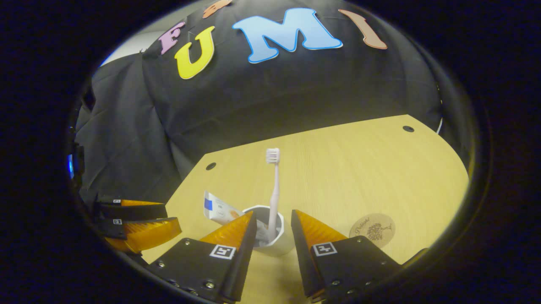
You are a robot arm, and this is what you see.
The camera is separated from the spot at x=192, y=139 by 727mm.
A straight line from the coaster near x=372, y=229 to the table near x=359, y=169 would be 179mm long.
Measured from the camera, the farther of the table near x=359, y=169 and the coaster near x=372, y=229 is the table.
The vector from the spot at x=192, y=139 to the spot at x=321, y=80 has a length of 740mm.
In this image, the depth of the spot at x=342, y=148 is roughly 382mm.
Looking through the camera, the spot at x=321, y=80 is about 391mm away.
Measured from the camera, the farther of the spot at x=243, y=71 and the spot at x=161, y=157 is the spot at x=161, y=157.
